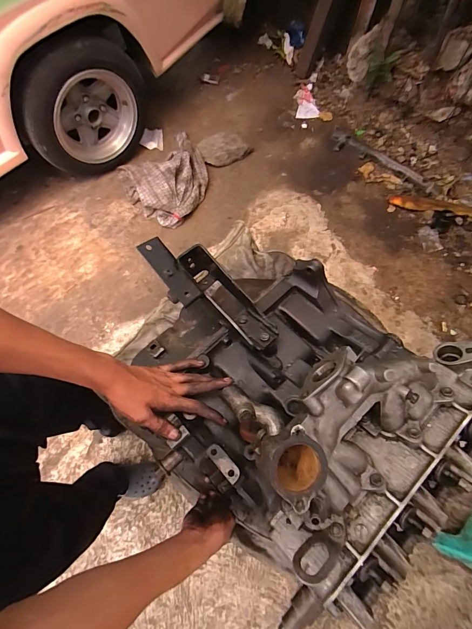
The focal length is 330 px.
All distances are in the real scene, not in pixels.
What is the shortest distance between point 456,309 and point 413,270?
222mm

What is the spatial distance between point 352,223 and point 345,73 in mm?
859

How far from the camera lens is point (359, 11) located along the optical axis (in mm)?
1501

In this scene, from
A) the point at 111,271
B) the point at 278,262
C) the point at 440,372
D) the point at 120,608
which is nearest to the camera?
the point at 120,608

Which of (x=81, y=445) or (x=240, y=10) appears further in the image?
(x=240, y=10)

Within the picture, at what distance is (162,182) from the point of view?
1414mm

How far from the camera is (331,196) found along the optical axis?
148.9cm

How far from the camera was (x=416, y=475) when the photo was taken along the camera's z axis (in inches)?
15.22

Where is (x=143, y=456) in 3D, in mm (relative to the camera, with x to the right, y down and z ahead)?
(-318, 489, 1131)

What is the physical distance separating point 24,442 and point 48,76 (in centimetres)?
127.5

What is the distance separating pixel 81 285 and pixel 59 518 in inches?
36.43

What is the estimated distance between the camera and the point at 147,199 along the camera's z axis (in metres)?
1.394

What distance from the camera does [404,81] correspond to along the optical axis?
146.6 cm

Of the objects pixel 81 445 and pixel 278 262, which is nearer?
pixel 278 262

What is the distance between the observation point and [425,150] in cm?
148.8

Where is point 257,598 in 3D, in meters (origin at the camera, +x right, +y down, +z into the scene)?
(0.064, 0.858, 0.989)

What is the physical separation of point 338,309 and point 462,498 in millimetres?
1009

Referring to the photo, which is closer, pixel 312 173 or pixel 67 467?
pixel 67 467

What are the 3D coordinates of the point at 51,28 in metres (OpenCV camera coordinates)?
(-0.578, -0.898, 1.028)

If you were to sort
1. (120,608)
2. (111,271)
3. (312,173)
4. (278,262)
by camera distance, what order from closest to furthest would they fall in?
(120,608)
(278,262)
(111,271)
(312,173)

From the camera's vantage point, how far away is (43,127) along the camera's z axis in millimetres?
1212

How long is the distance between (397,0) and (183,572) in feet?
6.391

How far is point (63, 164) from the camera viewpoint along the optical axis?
4.356 feet
